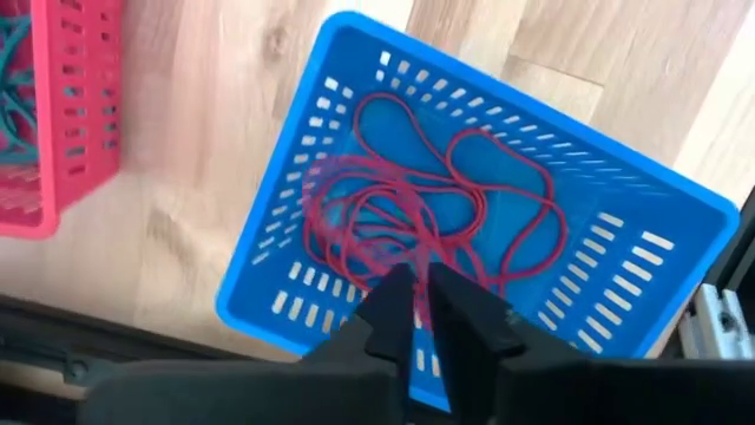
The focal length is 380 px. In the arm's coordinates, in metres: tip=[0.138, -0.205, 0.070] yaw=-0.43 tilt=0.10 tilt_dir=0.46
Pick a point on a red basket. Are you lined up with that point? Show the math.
Red basket: at (74, 46)
Where the gripper would land: (392, 214)
Offset right in the picture: about -0.114 m
Offset up in the picture: about 0.071 m
Picture right, in the arm's axes = (cos(yaw), sin(yaw)) = (cos(-0.43), sin(-0.43)) = (0.909, -0.417)
Picture up, in the arm's axes = (-sin(yaw), cos(yaw)) = (0.417, 0.909)
Move = offset right * picture right + offset up * picture up = -0.114 * (0.909, -0.417) + 0.071 * (0.417, 0.909) = (-0.074, 0.112) m
Target = tip + move = (0.138, -0.205) + (-0.074, 0.112) = (0.064, -0.093) m
Distance to move = sqrt((-0.074)^2 + 0.112^2) = 0.134 m
Lined up (within 0.02 m)? 0.134 >= 0.02, so no
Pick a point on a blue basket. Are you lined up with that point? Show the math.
Blue basket: at (651, 223)
Where the gripper would land: (392, 214)
Offset right in the picture: about 0.099 m
Offset up in the picture: about 0.004 m
Picture right, in the arm's axes = (cos(yaw), sin(yaw)) = (cos(-0.43), sin(-0.43)) = (0.909, -0.417)
Picture up, in the arm's axes = (-sin(yaw), cos(yaw)) = (0.417, 0.909)
Move = offset right * picture right + offset up * picture up = 0.099 * (0.909, -0.417) + 0.004 * (0.417, 0.909) = (0.092, -0.038) m
Target = tip + move = (0.138, -0.205) + (0.092, -0.038) = (0.230, -0.243) m
Distance to move = sqrt(0.092^2 + (-0.038)^2) = 0.100 m
Lined up (within 0.02 m)? 0.100 >= 0.02, so no
